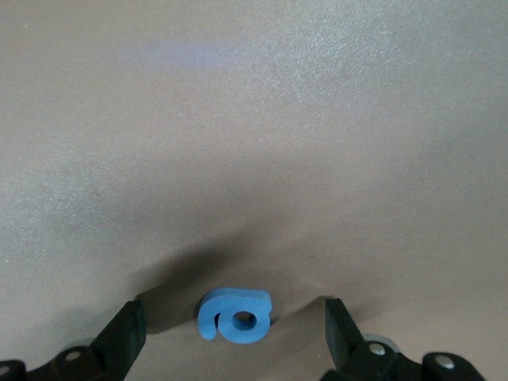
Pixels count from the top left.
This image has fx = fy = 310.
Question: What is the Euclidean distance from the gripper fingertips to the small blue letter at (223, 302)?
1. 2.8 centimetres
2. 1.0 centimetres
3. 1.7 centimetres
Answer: 1. 2.8 centimetres

